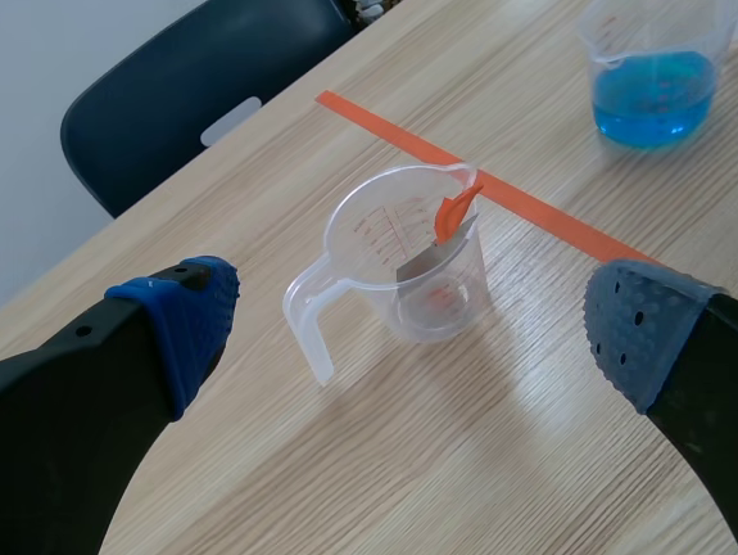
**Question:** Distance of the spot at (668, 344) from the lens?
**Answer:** Seen from the camera, the spot at (668, 344) lies at a depth of 3.6 inches.

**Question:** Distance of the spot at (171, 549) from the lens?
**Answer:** Seen from the camera, the spot at (171, 549) lies at a depth of 12.3 inches.

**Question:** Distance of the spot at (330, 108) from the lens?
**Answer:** Seen from the camera, the spot at (330, 108) lies at a depth of 22.0 inches.

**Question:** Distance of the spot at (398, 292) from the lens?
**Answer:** Seen from the camera, the spot at (398, 292) lies at a depth of 10.5 inches.

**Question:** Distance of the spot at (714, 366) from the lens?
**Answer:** Seen from the camera, the spot at (714, 366) lies at a depth of 3.3 inches.

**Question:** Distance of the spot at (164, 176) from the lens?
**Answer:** Seen from the camera, the spot at (164, 176) lies at a depth of 28.0 inches.

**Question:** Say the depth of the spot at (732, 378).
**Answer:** In this image, the depth of the spot at (732, 378) is roughly 3.1 inches.

